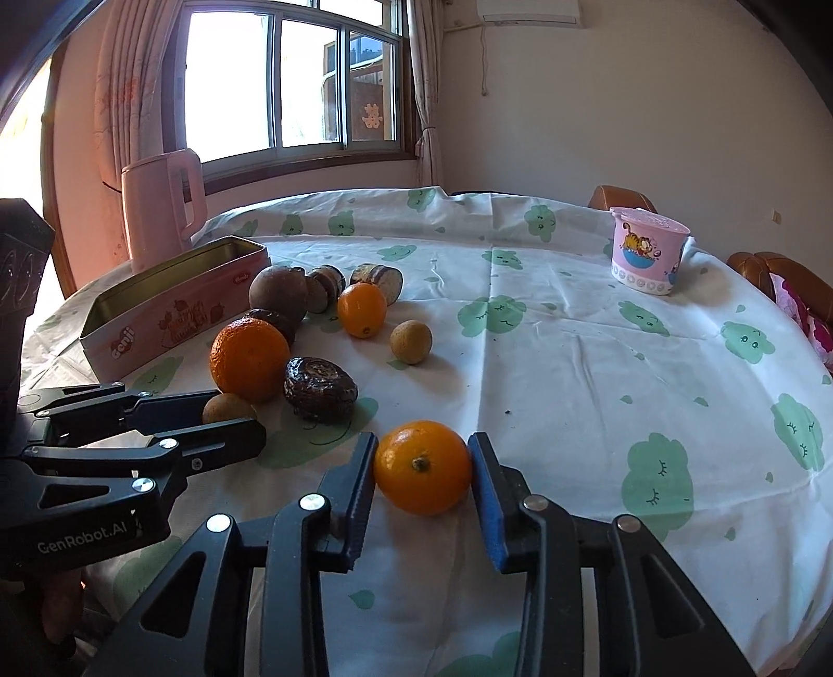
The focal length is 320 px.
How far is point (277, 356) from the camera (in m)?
0.16
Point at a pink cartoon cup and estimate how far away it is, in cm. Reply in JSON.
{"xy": [649, 240], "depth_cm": 26.0}
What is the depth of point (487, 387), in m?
0.17
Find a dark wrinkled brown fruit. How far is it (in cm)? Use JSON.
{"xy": [322, 393], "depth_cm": 13.6}
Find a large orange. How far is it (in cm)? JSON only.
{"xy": [420, 461], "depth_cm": 9.3}
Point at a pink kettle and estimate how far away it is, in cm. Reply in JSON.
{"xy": [160, 231], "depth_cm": 39.2}
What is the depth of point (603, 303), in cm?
26.4
